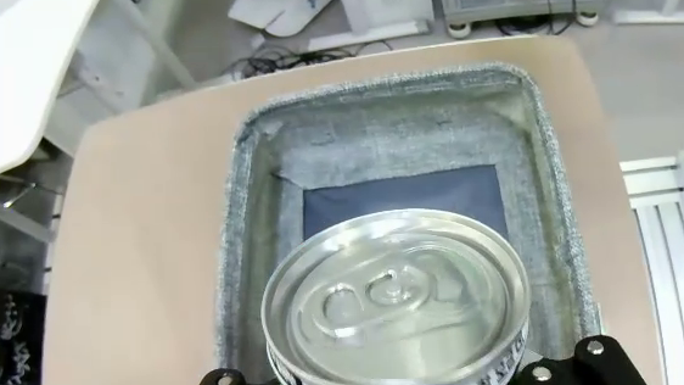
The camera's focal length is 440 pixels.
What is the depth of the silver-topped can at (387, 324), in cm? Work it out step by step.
Actual span ~ 6.0 cm
Opposite edges: (267, 346), (529, 300)
Span in the image = sqrt((529 - 267)**2 + (346 - 300)**2) = 266 px
Depth = focal length * actual span / span in the image = 440 * 6.0 / 266 = 9.9 cm
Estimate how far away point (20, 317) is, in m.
0.910
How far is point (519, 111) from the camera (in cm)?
31.5
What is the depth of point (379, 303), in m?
0.098
